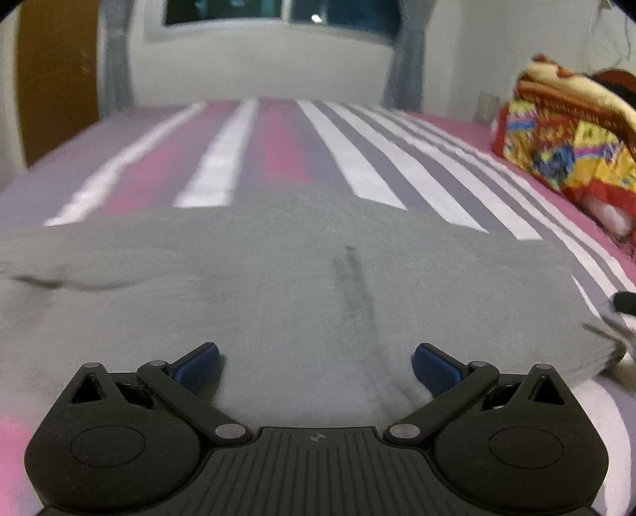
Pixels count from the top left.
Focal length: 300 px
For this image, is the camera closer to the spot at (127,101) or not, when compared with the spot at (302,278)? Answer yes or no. No.
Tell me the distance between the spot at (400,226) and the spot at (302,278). Approx. 4.7 inches.
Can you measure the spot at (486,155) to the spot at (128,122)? Approx. 40.4 inches.
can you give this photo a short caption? a black gripper reaches toward a grey piece of fabric spread on a striped bed.
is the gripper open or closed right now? the gripper is open, with its two fingers spread apart.
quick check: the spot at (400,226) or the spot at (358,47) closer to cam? The spot at (400,226).
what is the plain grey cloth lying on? it's lying on a bed with a striped cover.
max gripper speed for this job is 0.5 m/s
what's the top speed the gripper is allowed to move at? 0.5 m/s
